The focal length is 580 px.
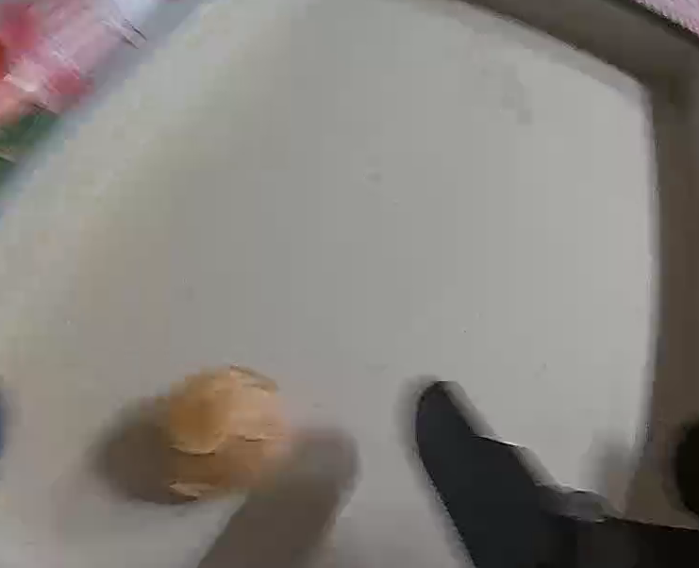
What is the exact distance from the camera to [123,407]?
0.135m

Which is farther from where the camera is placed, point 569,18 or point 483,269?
point 569,18

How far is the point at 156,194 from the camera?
169 millimetres

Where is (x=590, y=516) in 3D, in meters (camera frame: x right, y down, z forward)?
(0.038, 0.035, 0.079)

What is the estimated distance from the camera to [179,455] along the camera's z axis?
0.112m

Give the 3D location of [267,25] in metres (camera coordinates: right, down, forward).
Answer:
(-0.030, -0.106, 0.221)

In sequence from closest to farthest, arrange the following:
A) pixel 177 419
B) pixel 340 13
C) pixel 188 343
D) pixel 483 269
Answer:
pixel 177 419 → pixel 188 343 → pixel 483 269 → pixel 340 13

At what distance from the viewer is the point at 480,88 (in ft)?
0.722

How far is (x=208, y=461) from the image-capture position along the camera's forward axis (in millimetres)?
112

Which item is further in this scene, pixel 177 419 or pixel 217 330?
pixel 217 330

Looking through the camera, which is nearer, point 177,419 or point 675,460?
point 177,419

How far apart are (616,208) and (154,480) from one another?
0.178 meters

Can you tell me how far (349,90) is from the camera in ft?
0.678

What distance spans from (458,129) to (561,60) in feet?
0.271

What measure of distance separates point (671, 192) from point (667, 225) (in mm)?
19

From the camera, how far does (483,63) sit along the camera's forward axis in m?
0.229

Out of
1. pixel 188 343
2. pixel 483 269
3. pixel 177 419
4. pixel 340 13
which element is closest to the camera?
pixel 177 419

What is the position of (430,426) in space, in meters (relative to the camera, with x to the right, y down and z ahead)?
(0.017, 0.029, 0.116)

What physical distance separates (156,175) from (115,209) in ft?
0.059

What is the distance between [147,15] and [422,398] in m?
0.185

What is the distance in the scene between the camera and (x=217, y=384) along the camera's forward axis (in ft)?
0.395

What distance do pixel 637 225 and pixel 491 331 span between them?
0.082m

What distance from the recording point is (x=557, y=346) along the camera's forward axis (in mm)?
167
